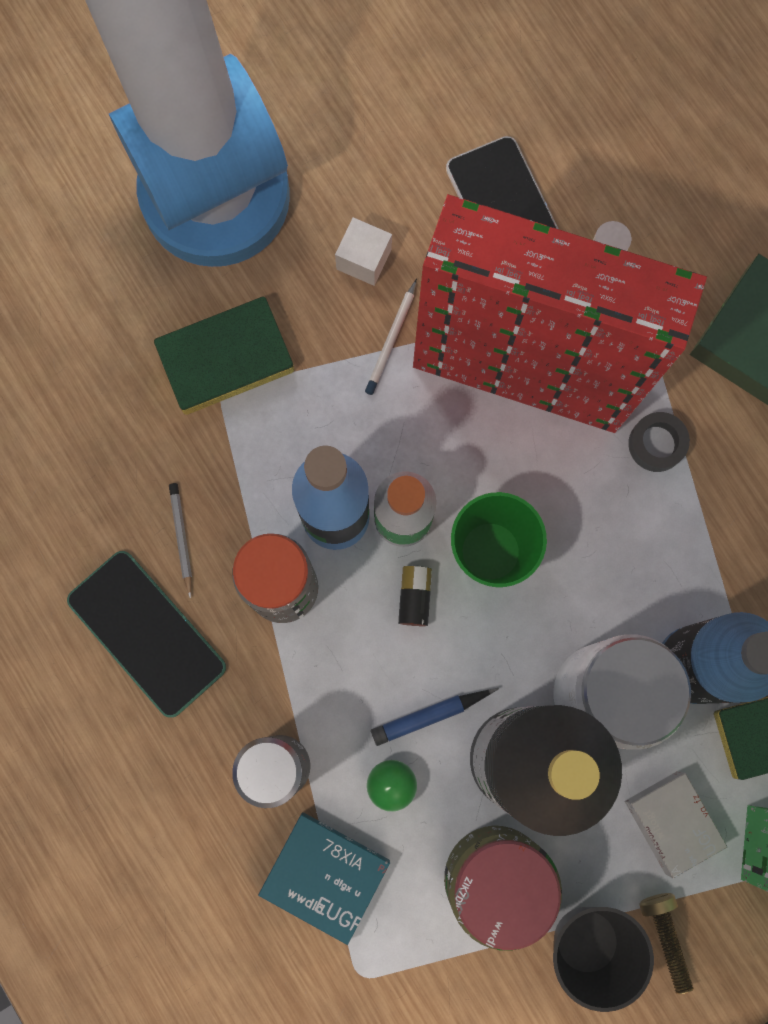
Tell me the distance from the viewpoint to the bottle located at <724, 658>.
roughly 949 mm
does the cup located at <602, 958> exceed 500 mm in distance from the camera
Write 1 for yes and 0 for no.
1
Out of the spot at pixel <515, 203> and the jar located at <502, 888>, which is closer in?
the jar located at <502, 888>
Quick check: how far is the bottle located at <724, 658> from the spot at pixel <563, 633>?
roughly 199 mm
